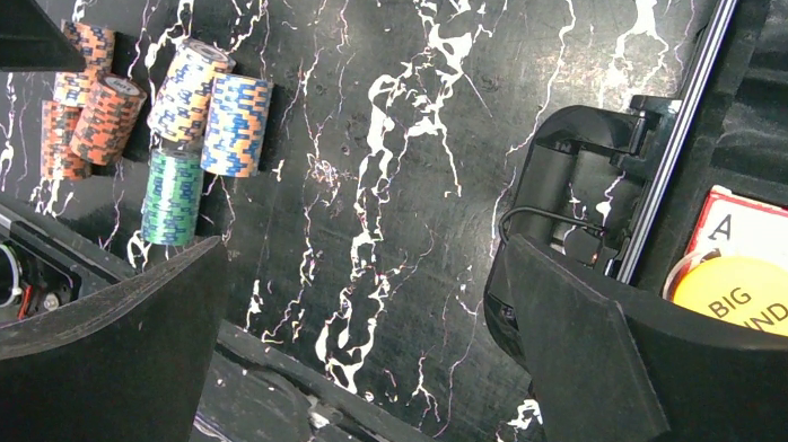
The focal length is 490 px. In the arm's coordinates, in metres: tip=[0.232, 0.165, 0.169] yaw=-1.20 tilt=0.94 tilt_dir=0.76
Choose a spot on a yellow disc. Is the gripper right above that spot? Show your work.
Yellow disc: pixel (741, 290)
Spot straight below the gripper: (491, 205)
Gap right in the picture ≈ 0.114 m
Gap up in the picture ≈ -0.028 m
Picture right, in the arm's axes = (cos(yaw), sin(yaw)) = (cos(-1.20), sin(-1.20)) = (0.362, -0.932)
Picture up, in the arm's axes = (-sin(yaw), cos(yaw)) = (0.932, 0.362)
Move = gap right × picture right + gap up × picture up = 0.114 × (0.362, -0.932) + (-0.028) × (0.932, 0.362) = (0.015, -0.116) m
New position = tip + move = (0.232, 0.165) + (0.015, -0.116) = (0.247, 0.049) m
Distance to move = √(0.015² + (-0.116)²) = 0.117 m
Lined up (within 0.02 m)? 0.117 ≥ 0.02, so no
